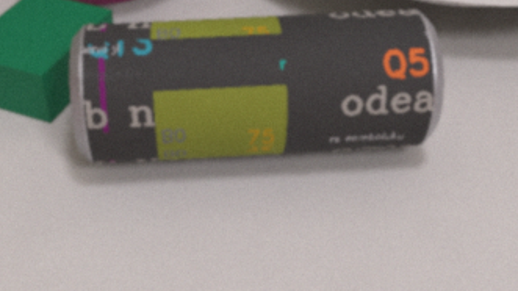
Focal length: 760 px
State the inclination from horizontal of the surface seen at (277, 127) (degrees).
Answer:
~90 deg.
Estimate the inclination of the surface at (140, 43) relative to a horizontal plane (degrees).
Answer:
~12 deg.
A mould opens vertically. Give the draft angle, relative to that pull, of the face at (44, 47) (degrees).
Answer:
~90 deg.
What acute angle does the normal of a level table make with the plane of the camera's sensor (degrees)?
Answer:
~40 deg.
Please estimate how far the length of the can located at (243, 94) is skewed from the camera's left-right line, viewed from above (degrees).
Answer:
~6 deg.
